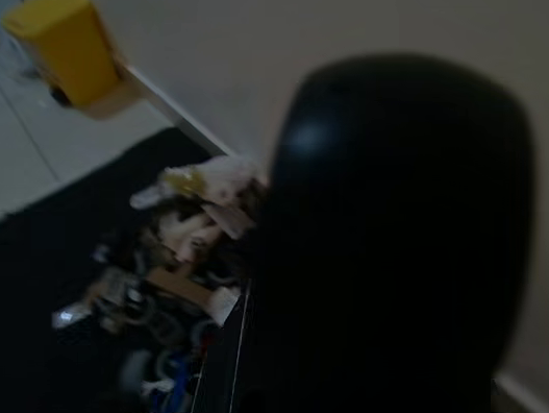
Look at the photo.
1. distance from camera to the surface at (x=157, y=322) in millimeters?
834 mm.
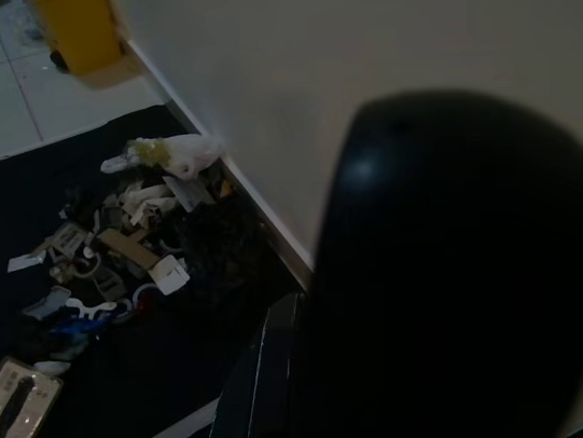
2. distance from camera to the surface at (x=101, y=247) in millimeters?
940 mm.
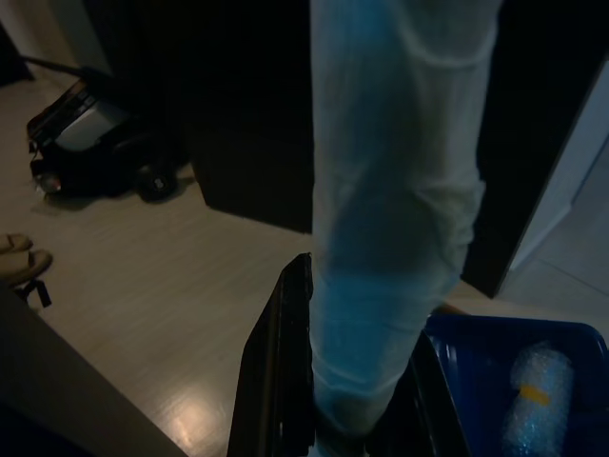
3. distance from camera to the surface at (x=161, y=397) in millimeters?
885 mm.
